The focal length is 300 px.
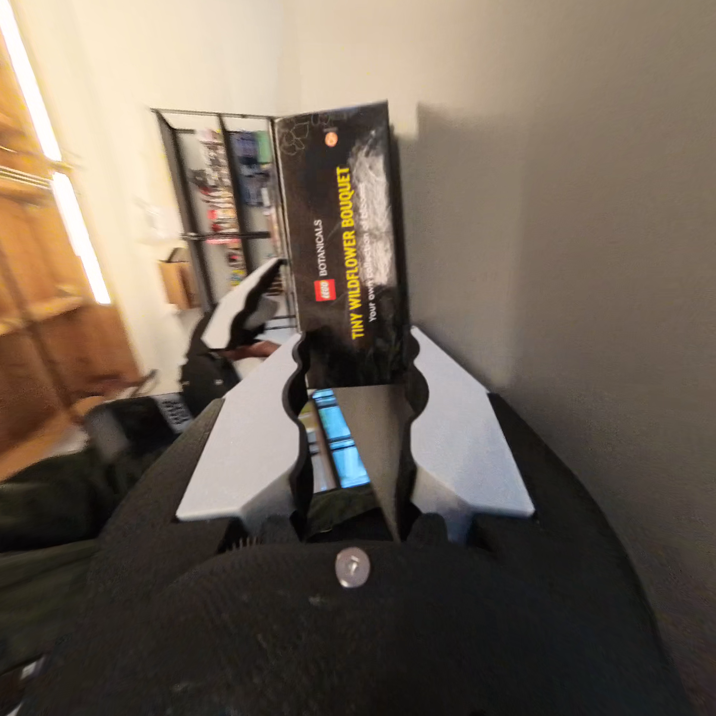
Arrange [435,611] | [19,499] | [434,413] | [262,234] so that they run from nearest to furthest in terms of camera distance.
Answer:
1. [435,611]
2. [434,413]
3. [19,499]
4. [262,234]

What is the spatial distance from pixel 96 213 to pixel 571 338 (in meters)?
5.178

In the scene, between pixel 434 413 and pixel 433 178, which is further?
pixel 433 178

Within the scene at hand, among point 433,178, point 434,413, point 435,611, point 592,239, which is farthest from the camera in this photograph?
point 433,178

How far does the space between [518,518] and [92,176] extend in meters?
5.203

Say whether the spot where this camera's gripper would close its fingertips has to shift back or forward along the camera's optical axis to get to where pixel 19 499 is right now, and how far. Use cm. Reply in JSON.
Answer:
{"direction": "forward", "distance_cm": 17.1}

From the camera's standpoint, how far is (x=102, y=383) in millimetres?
4138

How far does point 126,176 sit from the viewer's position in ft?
11.936

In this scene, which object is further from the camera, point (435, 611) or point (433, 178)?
point (433, 178)

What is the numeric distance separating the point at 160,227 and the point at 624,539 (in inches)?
174.81

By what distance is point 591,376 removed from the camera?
0.070 metres

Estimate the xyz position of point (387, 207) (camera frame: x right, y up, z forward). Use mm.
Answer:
(13, 67, 133)

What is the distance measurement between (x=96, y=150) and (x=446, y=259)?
5135 mm

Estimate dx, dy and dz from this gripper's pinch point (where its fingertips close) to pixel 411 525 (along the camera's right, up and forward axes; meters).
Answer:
(0.037, -0.124, 0.047)

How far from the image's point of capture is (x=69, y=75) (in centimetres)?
323.0

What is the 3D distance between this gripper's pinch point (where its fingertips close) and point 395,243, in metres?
0.046

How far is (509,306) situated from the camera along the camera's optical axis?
0.092 m

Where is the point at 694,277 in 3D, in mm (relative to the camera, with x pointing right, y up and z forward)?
(57, 14, 51)

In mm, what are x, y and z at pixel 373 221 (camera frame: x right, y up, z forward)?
(7, 61, 134)

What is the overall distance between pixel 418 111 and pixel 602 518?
153mm

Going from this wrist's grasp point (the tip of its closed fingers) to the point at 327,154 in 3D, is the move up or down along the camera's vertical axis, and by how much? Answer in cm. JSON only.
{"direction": "up", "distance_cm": 7.5}

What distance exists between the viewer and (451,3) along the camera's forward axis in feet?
0.326

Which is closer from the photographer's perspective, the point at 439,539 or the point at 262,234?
the point at 439,539

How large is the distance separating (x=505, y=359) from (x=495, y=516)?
0.051 m

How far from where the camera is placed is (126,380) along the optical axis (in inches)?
172.67

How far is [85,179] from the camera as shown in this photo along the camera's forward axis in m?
3.547

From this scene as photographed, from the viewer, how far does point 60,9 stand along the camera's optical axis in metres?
3.051
